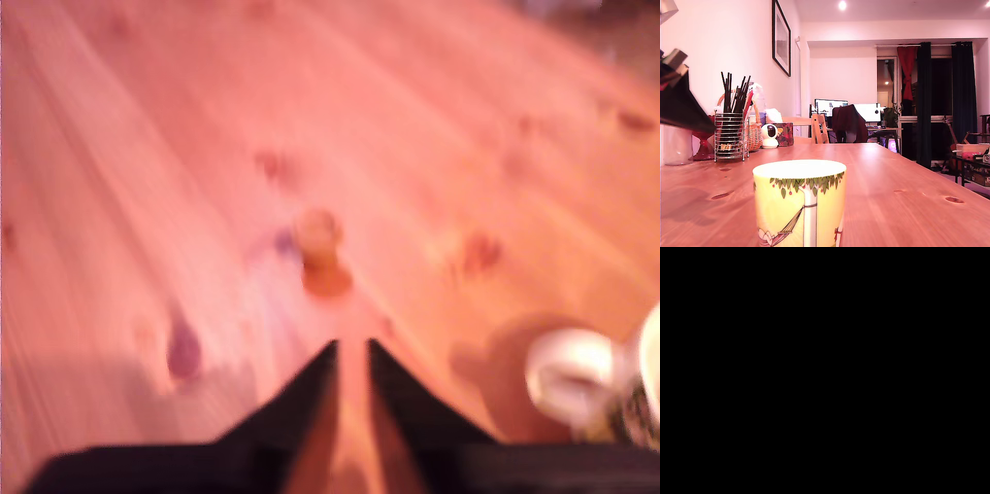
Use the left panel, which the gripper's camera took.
Estimate, in the real 3D scene, the distance from the wooden table at (156,154) to the coffee capsule at (321,244). Roughly is fine.
Approximately 0.15 m.

Estimate, in the real 3D scene, the distance from the surface at (136,79) to the surface at (93,35). Roughly is fine.
Approximately 0.08 m.

Estimate, in the real 3D scene, the distance from the surface at (475,361) to the surface at (56,151). Roughly is fine.
Approximately 0.32 m.

Estimate, in the real 3D scene, the distance from the surface at (586,425) to the surface at (259,139). Roughly is fine.
Approximately 0.28 m.

Does the wooden table at (156,154) or the coffee capsule at (321,244) sit farther from the camera?
The wooden table.

